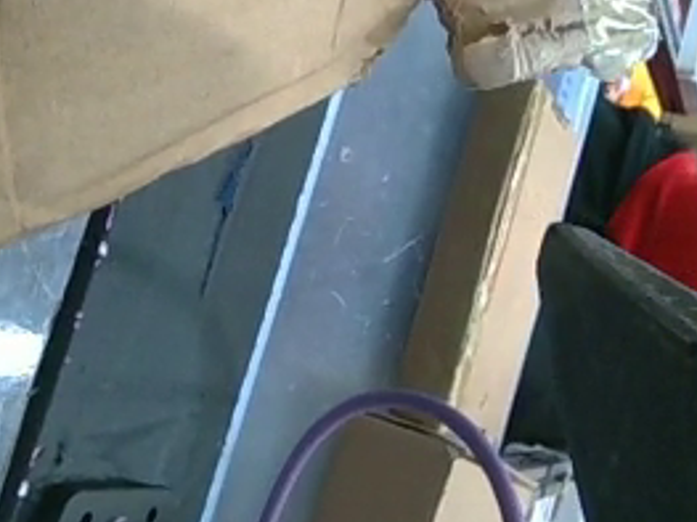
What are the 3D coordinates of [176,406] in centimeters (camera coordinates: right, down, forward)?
(-6.3, 5.2, 38.1)

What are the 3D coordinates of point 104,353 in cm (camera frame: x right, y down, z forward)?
(-7.9, 2.9, 33.4)

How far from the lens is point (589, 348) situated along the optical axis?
13.3 cm

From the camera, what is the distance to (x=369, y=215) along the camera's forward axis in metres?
0.50

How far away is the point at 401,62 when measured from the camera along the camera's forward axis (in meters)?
0.49

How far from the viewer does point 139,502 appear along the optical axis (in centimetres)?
36.0

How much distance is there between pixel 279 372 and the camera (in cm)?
45.3

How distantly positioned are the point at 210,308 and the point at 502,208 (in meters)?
0.24

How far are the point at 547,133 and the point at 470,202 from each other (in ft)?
0.22

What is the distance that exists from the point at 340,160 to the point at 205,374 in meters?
0.12

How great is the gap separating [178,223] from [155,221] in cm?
1.3

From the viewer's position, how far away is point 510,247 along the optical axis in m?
0.60

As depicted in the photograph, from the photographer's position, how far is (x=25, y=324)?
29.8cm

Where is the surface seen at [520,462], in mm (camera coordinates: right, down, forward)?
(140, 164, 909)

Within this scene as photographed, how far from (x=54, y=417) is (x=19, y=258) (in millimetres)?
58

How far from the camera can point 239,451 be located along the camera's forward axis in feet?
1.44

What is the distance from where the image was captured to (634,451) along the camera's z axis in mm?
120
